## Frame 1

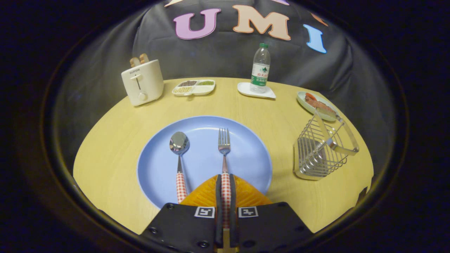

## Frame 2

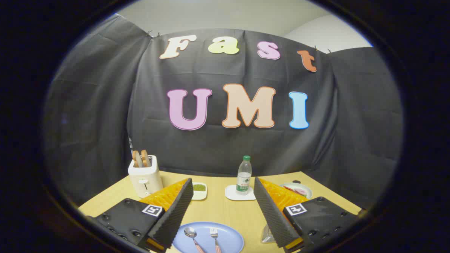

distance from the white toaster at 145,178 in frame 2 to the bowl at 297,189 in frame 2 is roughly 0.705 meters
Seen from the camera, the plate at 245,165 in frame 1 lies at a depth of 0.175 meters.
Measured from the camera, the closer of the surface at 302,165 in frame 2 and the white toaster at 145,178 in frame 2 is the white toaster at 145,178 in frame 2.
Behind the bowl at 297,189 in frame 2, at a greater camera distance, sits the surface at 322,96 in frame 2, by 0.235 meters.
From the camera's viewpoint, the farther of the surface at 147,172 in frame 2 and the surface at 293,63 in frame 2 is the surface at 293,63 in frame 2.
